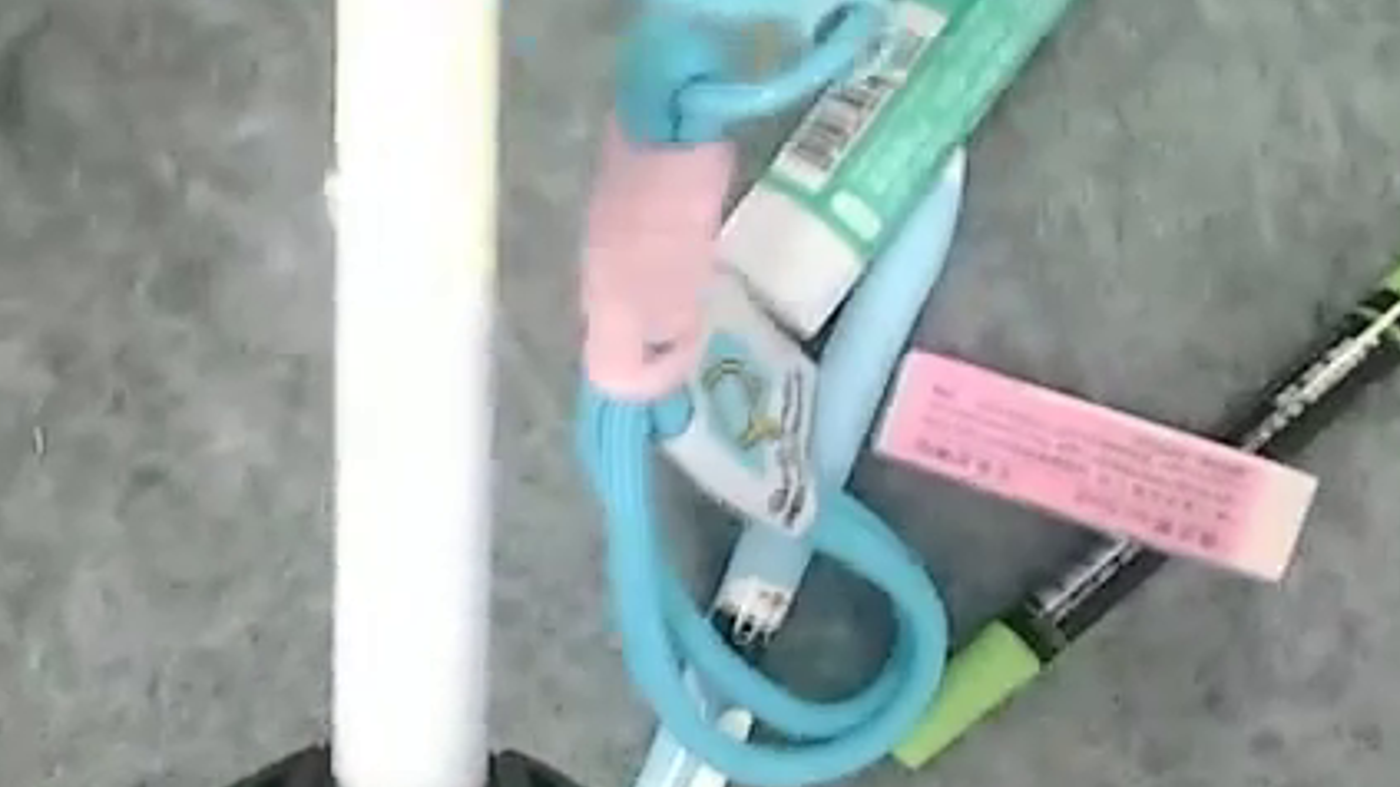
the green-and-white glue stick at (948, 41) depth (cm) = 20
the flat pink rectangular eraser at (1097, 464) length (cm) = 6
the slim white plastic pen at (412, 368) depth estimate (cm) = 12
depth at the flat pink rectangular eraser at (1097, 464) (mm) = 212
